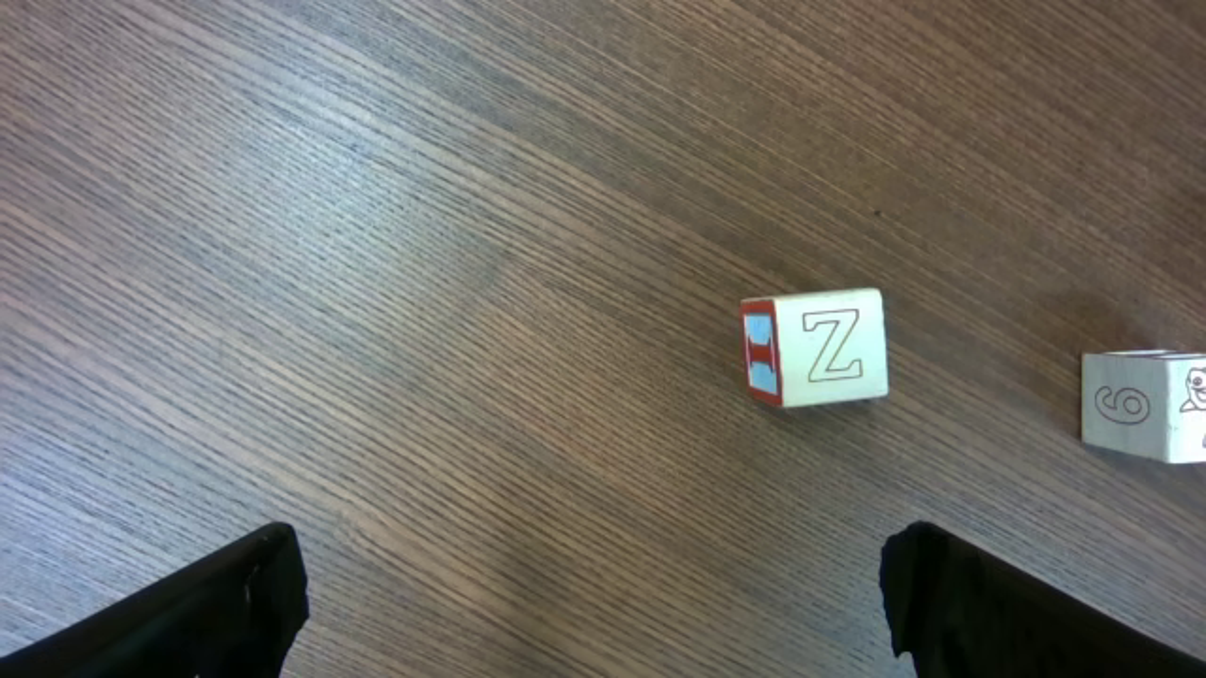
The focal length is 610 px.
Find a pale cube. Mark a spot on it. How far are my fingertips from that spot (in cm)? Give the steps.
Where the fingertips would meet: at (599, 557), depth ~ 9.5 cm
Pale cube: at (814, 332), depth ~ 16.3 cm
Forward = object depth - fingertip depth = 16.3 - 9.5 = 6.8 cm
Right of the fingertips ~ 5.7 cm
Down from the fingertips ~ -3.6 cm
Total distance = sqrt(forward**2 + right**2 + down**2) = sqrt(6.8**2 + 5.7**2 + (-3.6)**2) = 9.6 cm
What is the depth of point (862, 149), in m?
0.195
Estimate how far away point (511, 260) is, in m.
0.186
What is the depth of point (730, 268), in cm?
19.2
